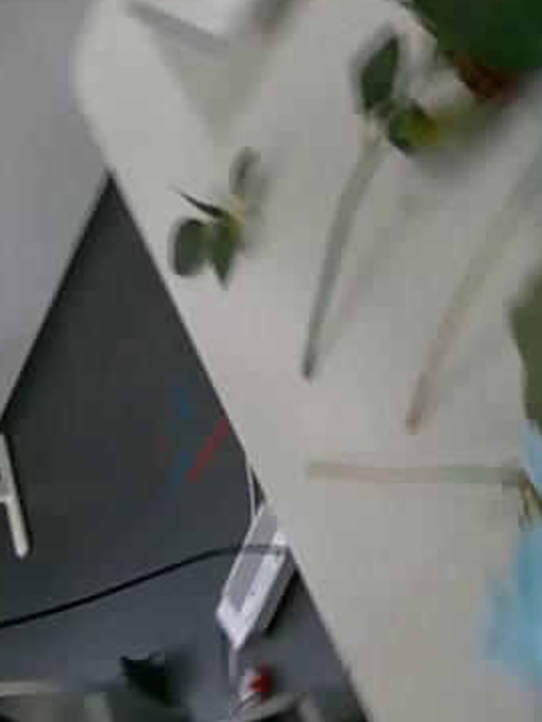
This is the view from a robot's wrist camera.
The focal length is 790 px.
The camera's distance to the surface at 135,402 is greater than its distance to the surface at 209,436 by 0.36 m.
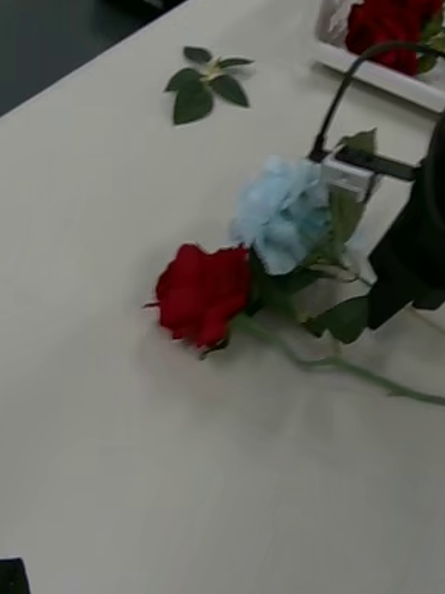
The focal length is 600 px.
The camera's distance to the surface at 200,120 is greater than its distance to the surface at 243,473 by 0.24 m.
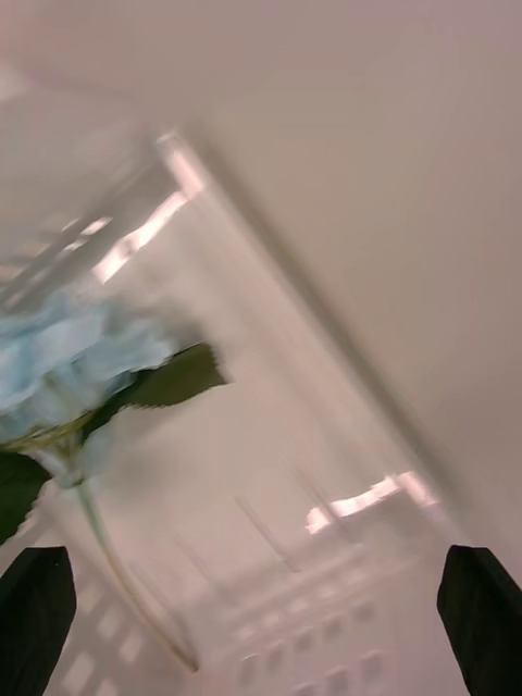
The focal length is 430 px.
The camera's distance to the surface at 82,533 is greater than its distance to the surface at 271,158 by 0.07 m.
